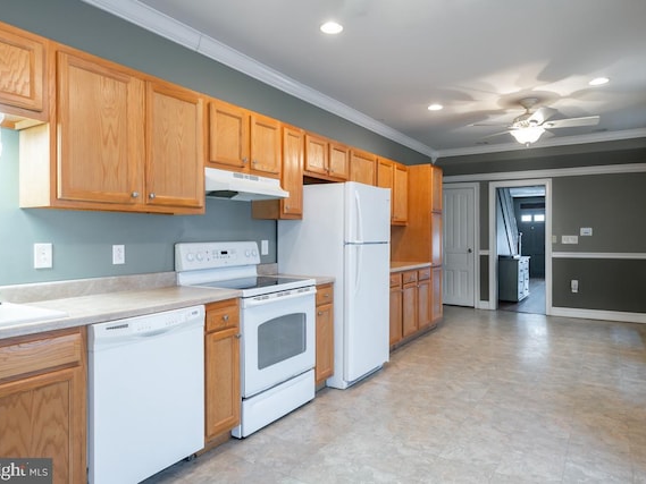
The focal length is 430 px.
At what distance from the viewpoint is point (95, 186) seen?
84.9 inches

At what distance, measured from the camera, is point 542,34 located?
296cm

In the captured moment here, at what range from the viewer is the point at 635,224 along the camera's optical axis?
19.2 ft

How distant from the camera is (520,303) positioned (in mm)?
7741

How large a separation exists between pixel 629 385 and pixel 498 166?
13.3 ft

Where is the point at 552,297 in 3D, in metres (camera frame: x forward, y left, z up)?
(6.41, -3.50, -0.85)

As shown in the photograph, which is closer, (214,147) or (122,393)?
(122,393)

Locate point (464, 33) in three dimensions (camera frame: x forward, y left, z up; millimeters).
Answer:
(2970, -997, 1465)

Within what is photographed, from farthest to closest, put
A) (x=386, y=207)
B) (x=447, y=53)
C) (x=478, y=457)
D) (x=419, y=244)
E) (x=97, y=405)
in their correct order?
(x=419, y=244), (x=386, y=207), (x=447, y=53), (x=478, y=457), (x=97, y=405)

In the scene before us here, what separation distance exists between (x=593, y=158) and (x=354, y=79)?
4.14 meters

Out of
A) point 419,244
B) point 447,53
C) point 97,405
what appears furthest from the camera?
point 419,244

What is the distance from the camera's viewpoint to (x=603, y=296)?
607cm

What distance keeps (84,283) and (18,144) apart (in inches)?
30.4

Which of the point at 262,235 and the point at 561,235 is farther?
the point at 561,235

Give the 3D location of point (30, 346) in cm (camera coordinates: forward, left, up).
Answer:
(163, 109, -39)

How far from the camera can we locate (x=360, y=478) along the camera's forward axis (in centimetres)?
217

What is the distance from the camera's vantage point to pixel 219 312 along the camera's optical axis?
2.44 m

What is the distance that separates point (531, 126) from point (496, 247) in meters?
3.02

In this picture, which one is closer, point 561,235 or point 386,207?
point 386,207

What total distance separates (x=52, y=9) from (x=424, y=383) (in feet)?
11.6

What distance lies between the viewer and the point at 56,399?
1722 millimetres

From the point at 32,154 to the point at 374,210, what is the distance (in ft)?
7.97

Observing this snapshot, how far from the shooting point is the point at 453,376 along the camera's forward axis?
3.71 meters
